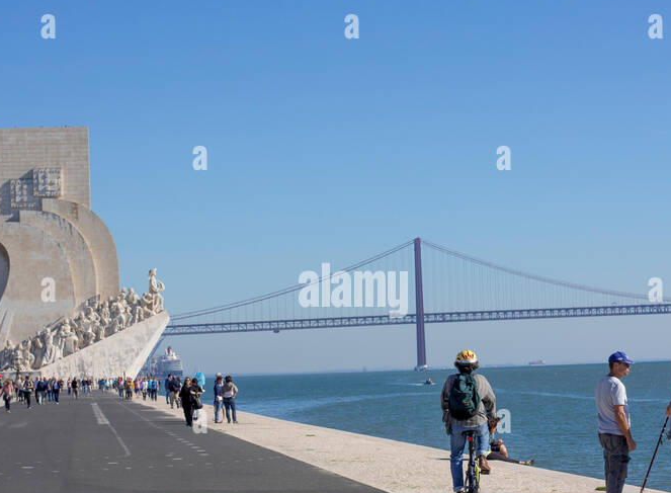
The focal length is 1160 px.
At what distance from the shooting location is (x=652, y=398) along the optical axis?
7385 centimetres

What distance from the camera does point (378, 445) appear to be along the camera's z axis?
22.9m

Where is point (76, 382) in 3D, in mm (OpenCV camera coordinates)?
(-17132, 8984, 76676)

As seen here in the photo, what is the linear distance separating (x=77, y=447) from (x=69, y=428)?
28.6ft

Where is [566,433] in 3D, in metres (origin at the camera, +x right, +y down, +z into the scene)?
(7.82, 6.33, 38.88)

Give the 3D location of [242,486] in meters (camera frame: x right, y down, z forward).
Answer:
(-1.11, 2.85, 13.68)

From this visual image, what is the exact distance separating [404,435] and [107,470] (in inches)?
893

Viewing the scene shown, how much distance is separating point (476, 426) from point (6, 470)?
876cm

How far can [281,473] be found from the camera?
1562cm

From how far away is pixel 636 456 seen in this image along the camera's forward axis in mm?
29751

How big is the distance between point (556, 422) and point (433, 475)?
105 ft

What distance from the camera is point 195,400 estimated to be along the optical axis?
28.9m

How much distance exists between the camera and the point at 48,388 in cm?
6664

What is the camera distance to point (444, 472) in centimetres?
1614

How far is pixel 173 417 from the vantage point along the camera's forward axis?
38.0 metres

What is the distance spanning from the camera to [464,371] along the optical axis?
34.9ft

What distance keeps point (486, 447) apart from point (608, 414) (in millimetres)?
1728
